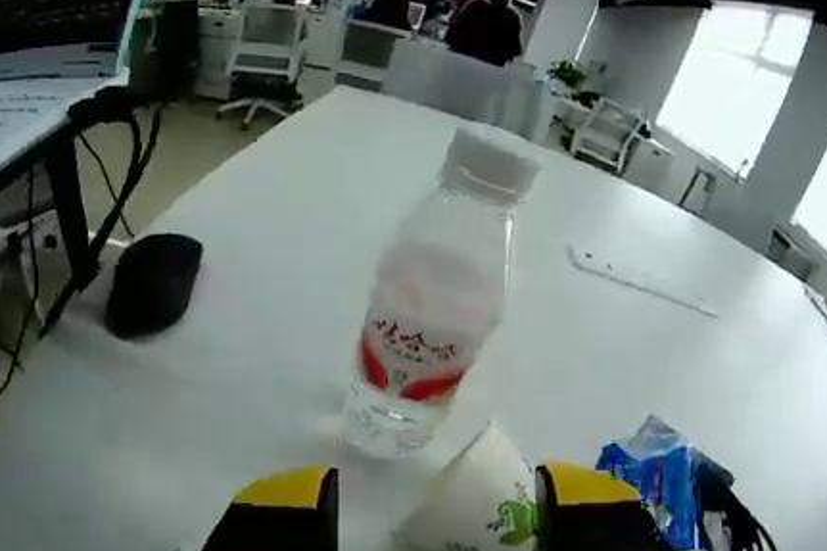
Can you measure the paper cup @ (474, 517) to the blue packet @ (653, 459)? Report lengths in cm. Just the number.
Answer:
14.6
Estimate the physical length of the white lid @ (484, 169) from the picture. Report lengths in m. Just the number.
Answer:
0.029
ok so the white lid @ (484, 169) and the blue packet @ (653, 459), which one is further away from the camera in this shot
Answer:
blue packet
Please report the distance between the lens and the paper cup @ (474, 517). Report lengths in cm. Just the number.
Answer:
14.2
